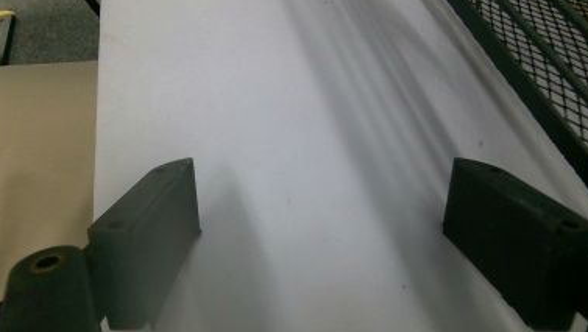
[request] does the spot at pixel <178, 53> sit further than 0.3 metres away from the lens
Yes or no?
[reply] No
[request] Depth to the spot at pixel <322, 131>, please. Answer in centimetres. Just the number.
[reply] 12.0
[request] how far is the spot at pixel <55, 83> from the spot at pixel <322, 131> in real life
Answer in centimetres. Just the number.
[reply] 21.6
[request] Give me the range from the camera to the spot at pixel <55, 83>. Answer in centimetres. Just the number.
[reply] 23.4
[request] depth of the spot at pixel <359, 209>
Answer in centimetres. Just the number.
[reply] 10.6
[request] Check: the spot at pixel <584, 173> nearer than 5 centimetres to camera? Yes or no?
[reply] No
